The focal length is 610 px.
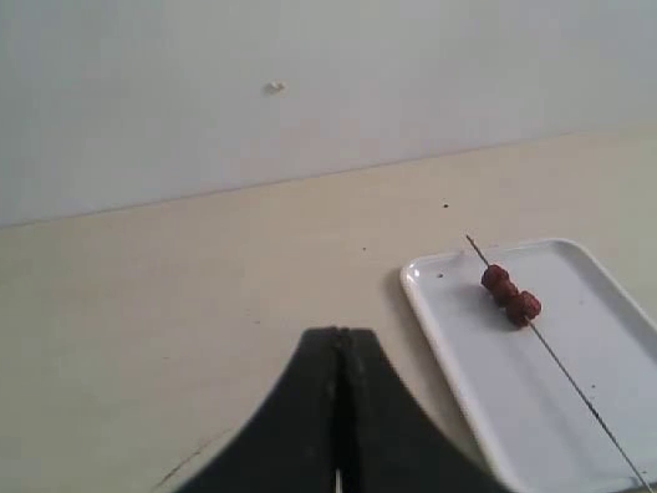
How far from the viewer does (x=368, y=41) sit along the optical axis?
670 mm

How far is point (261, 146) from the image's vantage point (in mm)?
715

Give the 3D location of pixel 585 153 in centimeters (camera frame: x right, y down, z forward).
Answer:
(33.5, -12.1, 79.2)

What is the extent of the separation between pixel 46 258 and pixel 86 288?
76mm

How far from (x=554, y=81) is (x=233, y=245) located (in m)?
0.460

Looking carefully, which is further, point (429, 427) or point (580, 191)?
point (580, 191)

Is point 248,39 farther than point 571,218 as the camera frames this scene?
No

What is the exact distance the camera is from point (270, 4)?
2.016 feet

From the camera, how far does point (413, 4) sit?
25.83 inches

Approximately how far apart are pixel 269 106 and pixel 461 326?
32.5 cm

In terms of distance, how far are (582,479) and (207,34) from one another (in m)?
0.514

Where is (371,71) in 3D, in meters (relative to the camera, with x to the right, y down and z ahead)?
(0.049, -0.201, 0.694)

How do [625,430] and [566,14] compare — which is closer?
[625,430]

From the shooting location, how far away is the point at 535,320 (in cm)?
55.3

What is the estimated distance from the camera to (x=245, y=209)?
27.87 inches

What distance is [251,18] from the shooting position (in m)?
0.618

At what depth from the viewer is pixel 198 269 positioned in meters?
0.622

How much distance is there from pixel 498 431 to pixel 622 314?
181 millimetres

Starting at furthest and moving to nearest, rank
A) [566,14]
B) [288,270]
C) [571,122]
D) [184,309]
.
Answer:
1. [571,122]
2. [566,14]
3. [288,270]
4. [184,309]

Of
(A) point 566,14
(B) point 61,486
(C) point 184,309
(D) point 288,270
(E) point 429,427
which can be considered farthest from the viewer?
(A) point 566,14

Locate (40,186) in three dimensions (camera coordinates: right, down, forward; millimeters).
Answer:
(-312, -66, 672)

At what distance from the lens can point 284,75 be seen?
667 millimetres

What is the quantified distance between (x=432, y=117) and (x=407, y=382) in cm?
37.8
